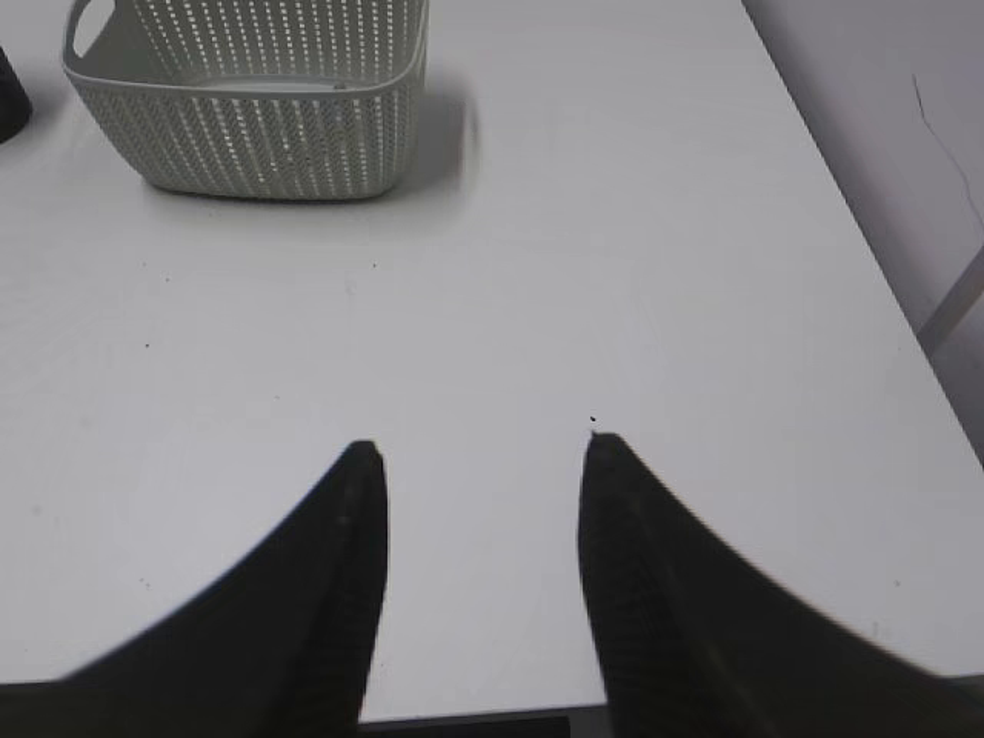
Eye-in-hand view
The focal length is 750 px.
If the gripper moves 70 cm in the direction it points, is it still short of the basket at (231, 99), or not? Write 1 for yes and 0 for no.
0
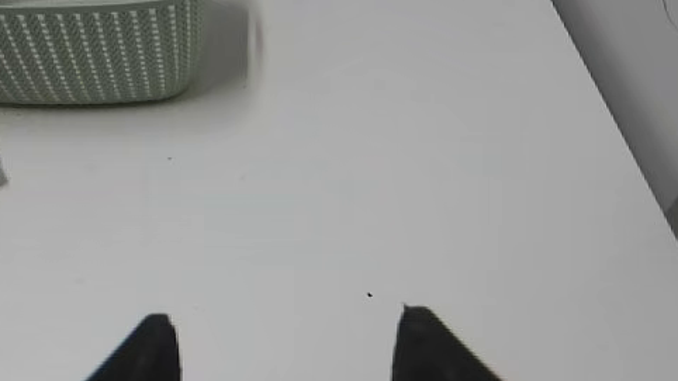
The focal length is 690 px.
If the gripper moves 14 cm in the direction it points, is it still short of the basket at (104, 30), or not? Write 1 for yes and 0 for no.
1
